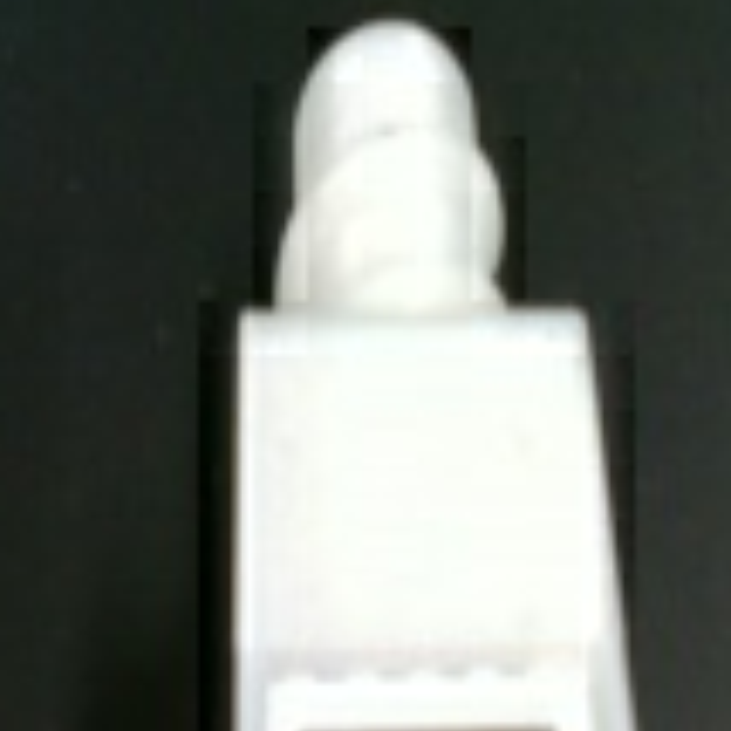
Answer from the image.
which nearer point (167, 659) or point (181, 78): point (167, 659)
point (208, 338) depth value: 5 inches
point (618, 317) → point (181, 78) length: 2 inches
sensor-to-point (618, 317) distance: 5 inches
